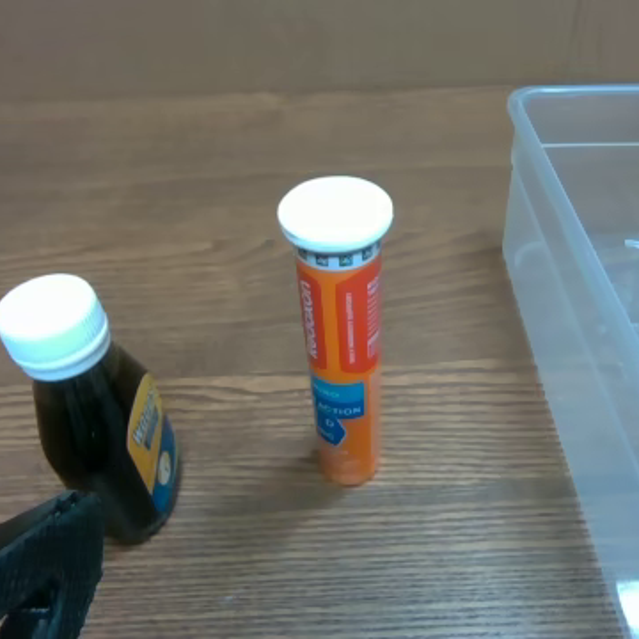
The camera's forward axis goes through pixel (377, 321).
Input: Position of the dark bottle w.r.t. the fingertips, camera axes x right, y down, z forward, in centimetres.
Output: (-9.1, 0.7, 10.1)
